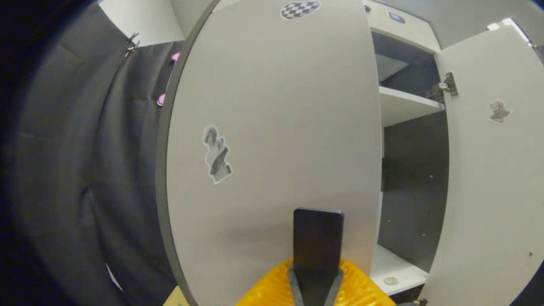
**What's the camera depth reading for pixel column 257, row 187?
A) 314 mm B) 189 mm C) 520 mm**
B)

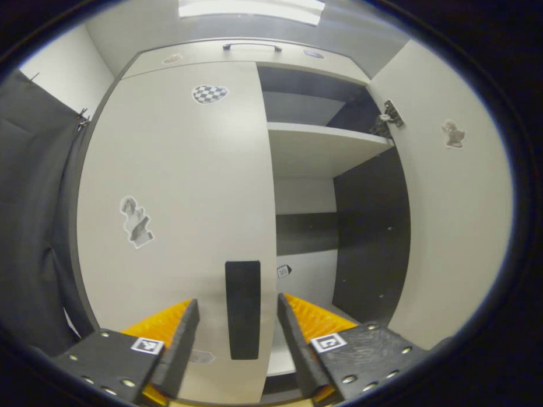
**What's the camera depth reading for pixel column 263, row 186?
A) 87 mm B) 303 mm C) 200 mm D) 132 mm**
C)

